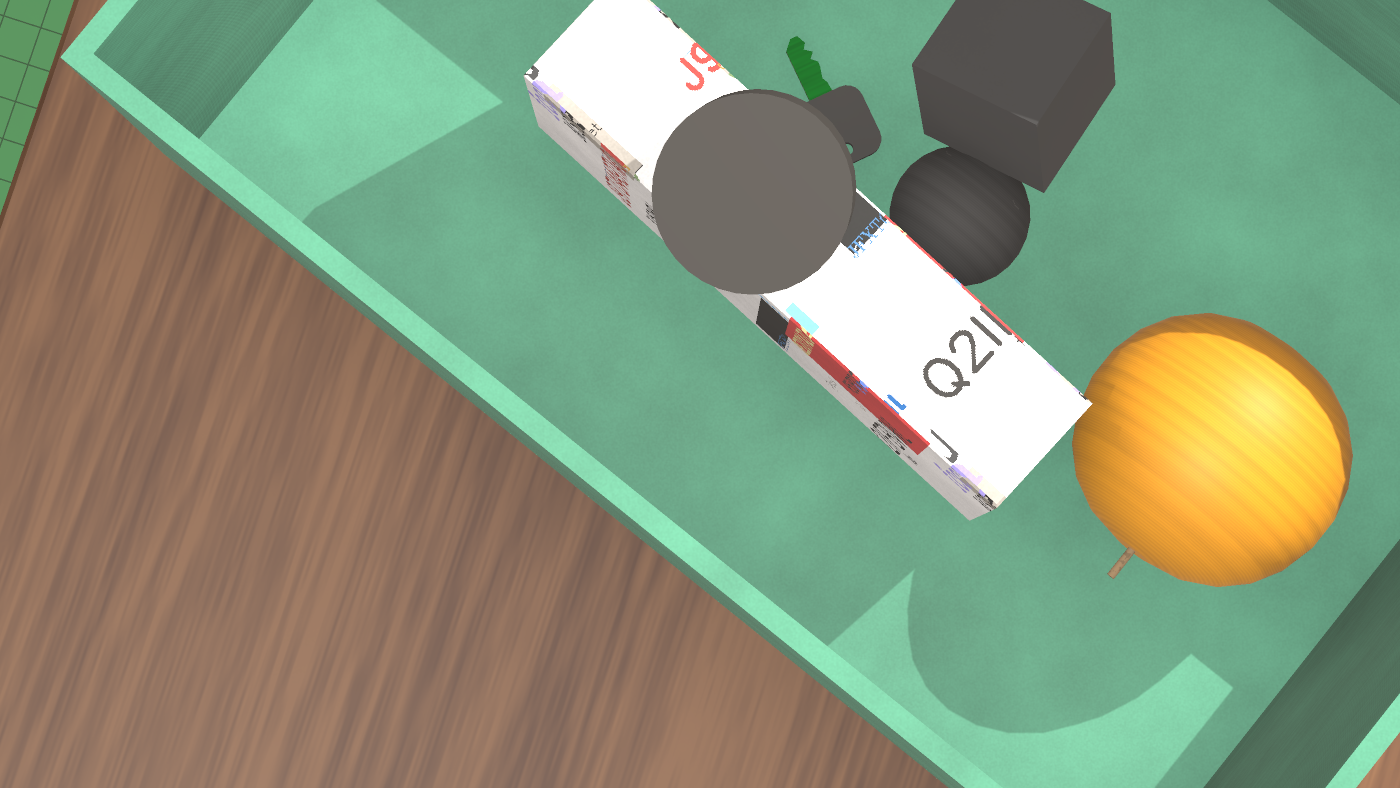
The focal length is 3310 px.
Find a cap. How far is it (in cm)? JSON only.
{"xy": [754, 191], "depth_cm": 90.6}
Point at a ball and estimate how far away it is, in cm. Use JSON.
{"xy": [962, 214], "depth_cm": 98.5}
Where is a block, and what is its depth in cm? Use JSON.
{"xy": [1016, 81], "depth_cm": 95.5}
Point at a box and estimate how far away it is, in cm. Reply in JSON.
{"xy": [850, 308], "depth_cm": 93.2}
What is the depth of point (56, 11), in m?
1.937
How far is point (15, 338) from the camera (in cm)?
102.8
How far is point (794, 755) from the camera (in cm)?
101.8
